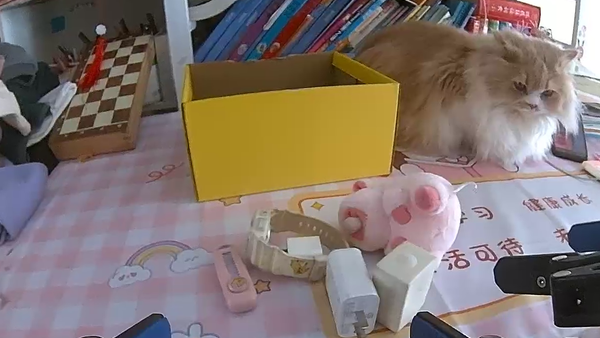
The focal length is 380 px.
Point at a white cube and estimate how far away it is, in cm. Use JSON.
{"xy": [405, 284], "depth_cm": 23.8}
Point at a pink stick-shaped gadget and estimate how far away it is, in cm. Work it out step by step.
Position in the image: (234, 279)
Edges: (220, 284), (250, 274)
Size in the image = √((250 - 220)² + (284 - 274)²) = 32 px
Physical size ≈ 2.5 cm
Distance = focal length · physical size / size in the image = 380 · 2.5 / 32 = 29.7 cm
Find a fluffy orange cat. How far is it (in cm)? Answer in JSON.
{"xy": [478, 99], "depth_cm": 44.2}
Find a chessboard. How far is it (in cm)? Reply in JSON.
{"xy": [109, 99], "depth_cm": 54.1}
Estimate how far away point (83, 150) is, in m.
0.523
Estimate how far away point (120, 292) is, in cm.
30.3
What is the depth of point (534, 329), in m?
0.252
